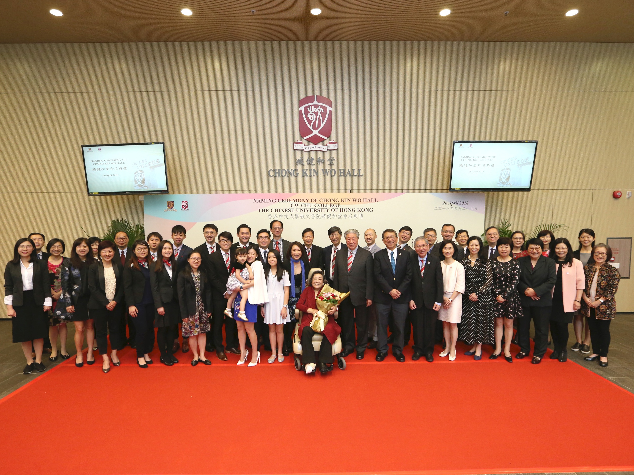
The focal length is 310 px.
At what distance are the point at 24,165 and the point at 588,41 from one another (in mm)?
11580

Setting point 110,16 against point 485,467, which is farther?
point 110,16

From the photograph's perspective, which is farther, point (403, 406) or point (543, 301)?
point (543, 301)

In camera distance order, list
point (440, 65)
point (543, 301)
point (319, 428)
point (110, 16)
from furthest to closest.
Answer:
point (440, 65), point (110, 16), point (543, 301), point (319, 428)

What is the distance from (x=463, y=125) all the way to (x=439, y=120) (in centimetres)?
50

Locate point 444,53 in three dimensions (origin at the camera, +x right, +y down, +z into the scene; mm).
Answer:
(2568, -3712, 6312)

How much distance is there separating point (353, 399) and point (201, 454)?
1.52 m

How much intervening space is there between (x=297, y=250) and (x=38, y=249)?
3.74m

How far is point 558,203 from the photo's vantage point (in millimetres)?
6493

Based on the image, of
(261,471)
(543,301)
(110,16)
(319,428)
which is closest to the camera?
(261,471)

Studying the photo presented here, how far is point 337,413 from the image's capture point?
304 cm

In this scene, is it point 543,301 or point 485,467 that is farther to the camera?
point 543,301

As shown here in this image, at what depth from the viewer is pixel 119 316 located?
160 inches

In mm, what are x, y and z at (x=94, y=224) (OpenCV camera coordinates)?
(-4521, -275, 6302)

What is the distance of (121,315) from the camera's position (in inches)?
162

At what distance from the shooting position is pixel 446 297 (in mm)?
4084

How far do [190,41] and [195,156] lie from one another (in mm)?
2252

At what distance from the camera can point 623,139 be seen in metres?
6.46

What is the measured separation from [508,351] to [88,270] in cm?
554

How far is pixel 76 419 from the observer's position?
9.76 feet

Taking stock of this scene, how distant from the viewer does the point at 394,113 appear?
6.34 m

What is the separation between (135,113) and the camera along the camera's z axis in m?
6.22

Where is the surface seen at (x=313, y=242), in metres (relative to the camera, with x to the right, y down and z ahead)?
(-0.07, 0.10, 6.22)
